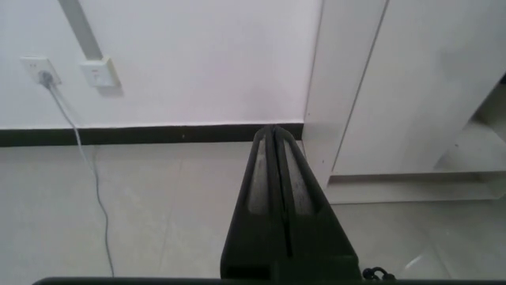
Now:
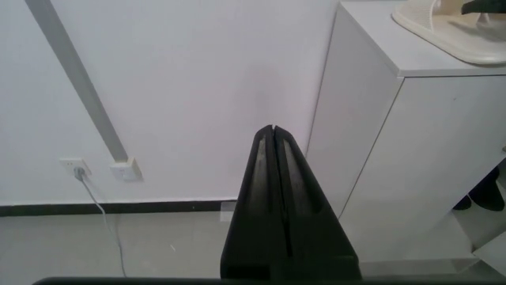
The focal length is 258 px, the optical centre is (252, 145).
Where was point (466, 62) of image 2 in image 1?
out of view
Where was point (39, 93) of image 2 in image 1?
out of view
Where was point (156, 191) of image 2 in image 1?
[140, 112]
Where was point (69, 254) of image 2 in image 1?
[36, 185]
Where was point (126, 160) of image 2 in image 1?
[99, 58]
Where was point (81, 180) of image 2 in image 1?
[49, 88]
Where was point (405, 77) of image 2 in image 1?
out of view
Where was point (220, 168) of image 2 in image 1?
[213, 73]
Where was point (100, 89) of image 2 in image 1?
out of view
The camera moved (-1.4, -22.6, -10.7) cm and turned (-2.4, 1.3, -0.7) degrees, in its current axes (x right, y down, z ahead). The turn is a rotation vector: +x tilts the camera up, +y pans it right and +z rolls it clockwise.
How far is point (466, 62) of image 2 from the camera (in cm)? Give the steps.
Same point in image 1: out of view, so can't triangulate
Estimated depth ≈ 22.7 cm
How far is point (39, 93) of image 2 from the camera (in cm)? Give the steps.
Same point in image 1: out of view, so can't triangulate
Estimated depth ≈ 45.7 cm
